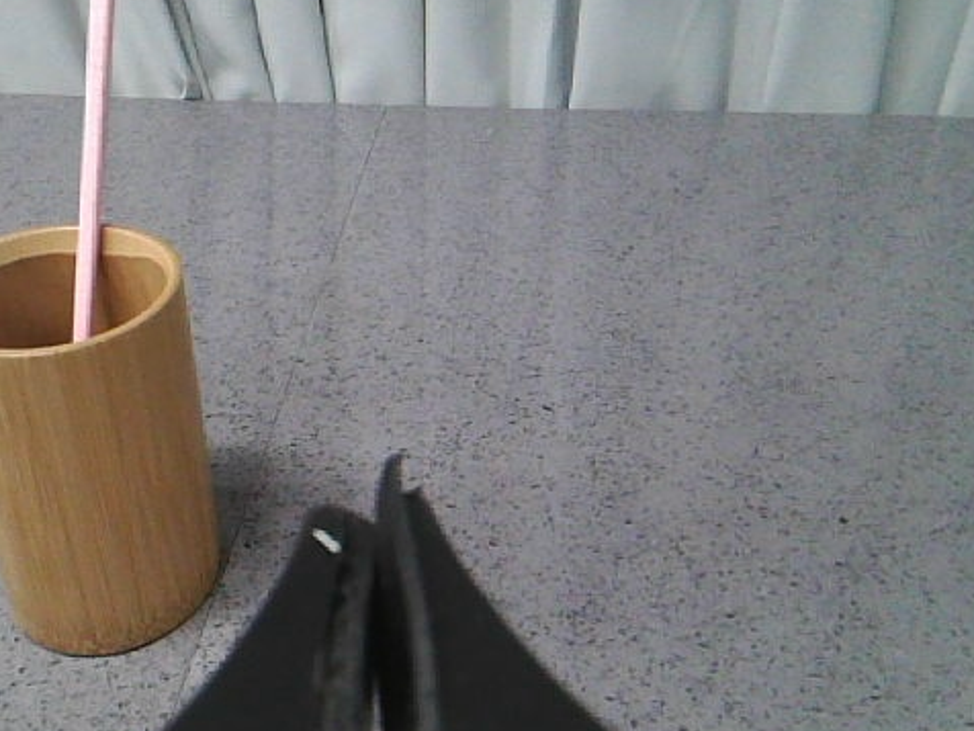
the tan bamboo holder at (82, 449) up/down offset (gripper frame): Down by 7.9 centimeters.
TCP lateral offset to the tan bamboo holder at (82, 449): Left by 8.6 centimeters.
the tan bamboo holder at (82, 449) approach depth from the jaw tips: 17.5 centimeters.
